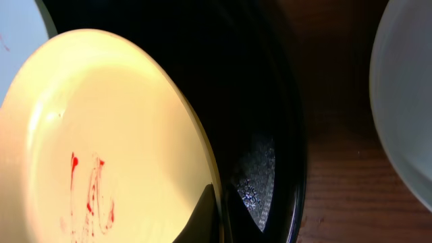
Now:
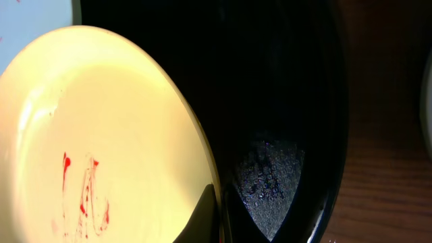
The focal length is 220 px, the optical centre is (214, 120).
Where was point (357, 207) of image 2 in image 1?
[332, 209]
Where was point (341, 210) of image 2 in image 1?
[318, 214]
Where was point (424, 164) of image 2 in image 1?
[388, 161]
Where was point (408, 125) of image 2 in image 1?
[368, 125]
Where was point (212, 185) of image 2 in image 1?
on the gripper
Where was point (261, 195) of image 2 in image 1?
hidden
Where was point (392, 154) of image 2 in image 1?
[357, 155]
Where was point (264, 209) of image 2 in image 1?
hidden
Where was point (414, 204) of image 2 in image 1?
[385, 201]
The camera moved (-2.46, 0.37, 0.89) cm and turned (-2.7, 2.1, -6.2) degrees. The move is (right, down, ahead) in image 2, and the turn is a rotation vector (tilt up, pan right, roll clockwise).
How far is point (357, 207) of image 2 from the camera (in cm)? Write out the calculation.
Match in image 1: (332, 209)
Lens distortion: small
Corrected for the turn = (332, 209) rotated by (2.7, -2.1, 6.2) degrees = (310, 207)
Shift in x = 310 - 357 = -47 px
Pixels from centre = 310 - 214 = 96 px
Depth = (focal length * move right - pixels from centre * move ahead) / shift = (220 * (-2.46) - 96 * 0.89) / (-47) = (-541.2 - 85.44) / (-47) = -626.64 / (-47) = 13.3 cm
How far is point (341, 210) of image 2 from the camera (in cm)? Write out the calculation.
Match in image 1: (318, 214)
Lens distortion: small
Corrected for the turn = (318, 214) rotated by (2.7, -2.1, 6.2) degrees = (297, 210)
Shift in x = 297 - 341 = -44 px
Pixels from centre = 297 - 214 = 83 px
Depth = (focal length * move right - pixels from centre * move ahead) / shift = (220 * (-2.46) - 83 * 0.89) / (-44) = (-541.2 - 73.87) / (-44) = -615.07 / (-44) = 14.0 cm
